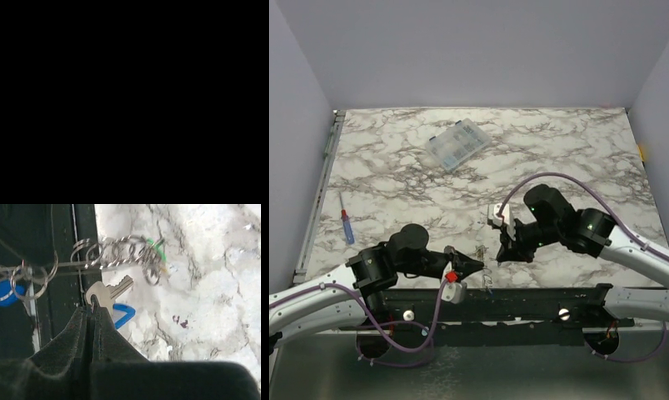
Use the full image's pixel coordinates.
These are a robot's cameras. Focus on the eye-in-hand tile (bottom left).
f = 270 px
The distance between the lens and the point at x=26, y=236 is 132 mm.
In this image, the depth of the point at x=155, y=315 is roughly 330 mm.
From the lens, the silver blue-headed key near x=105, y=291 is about 160 mm away.
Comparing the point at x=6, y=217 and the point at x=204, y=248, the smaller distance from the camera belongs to the point at x=6, y=217.
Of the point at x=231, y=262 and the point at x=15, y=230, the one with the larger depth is the point at x=231, y=262.
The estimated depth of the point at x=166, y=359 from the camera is 332 mm.
